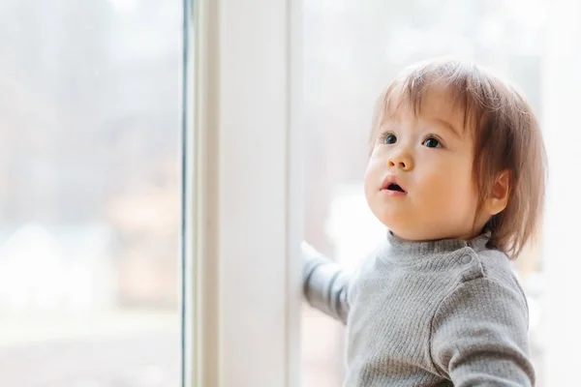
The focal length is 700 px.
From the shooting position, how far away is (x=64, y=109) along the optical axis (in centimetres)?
69

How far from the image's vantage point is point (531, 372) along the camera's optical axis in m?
0.65

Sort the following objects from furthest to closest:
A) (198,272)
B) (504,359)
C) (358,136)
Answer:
1. (358,136)
2. (198,272)
3. (504,359)

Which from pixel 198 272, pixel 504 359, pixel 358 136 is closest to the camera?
pixel 504 359

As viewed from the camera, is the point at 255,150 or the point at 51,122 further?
the point at 255,150

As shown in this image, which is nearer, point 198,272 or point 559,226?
point 198,272

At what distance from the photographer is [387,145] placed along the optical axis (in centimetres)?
79

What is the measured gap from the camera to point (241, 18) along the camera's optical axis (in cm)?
77

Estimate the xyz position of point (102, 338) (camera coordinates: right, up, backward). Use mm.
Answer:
(-195, -150, -725)

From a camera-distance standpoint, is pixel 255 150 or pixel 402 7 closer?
pixel 255 150

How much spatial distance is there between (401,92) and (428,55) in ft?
1.20

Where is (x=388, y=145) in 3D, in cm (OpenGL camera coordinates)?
(11, 5, -79)

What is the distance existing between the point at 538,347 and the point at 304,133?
599mm

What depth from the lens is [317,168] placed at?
102 cm

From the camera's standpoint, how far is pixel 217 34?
753mm

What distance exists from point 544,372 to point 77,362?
0.82 m

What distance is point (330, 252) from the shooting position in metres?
1.04

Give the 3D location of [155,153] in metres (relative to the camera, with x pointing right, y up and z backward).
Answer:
(-0.15, 0.04, -0.76)

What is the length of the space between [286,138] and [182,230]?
0.17 meters

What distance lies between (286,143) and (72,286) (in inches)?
11.6

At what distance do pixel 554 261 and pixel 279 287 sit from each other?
0.56 metres

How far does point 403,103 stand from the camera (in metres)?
0.78

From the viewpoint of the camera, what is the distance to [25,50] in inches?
25.8
